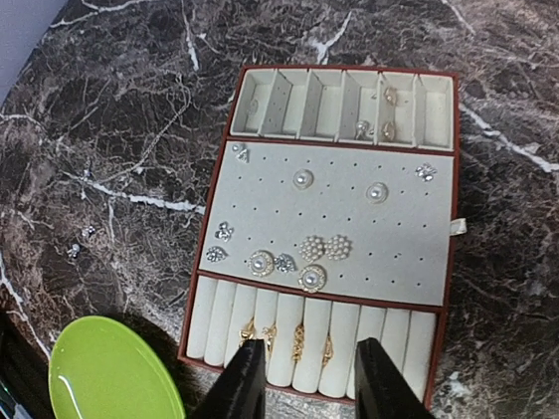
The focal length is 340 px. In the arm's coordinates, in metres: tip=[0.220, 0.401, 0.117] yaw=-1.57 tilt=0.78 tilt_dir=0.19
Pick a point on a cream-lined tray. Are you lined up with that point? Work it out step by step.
Cream-lined tray: pixel (330, 225)
Going straight down, the gripper lands at: (339, 324)
Offset right in the picture ≈ -0.004 m
Offset up in the picture ≈ 0.057 m
Picture right, in the arm's axes = (cos(yaw), sin(yaw)) = (cos(-1.57), sin(-1.57)) = (0.001, -1.000)
Picture up, in the arm's axes = (-sin(yaw), cos(yaw)) = (1.000, 0.001)
Move = offset right × picture right + offset up × picture up = -0.004 × (0.001, -1.000) + 0.057 × (1.000, 0.001) = (0.057, 0.004) m
Target = tip + move = (0.220, 0.401) + (0.057, 0.004) = (0.277, 0.405) m
Distance to move = √(0.057² + 0.004²) = 0.057 m
Lined up (within 0.02 m)? 0.057 ≥ 0.02, so no
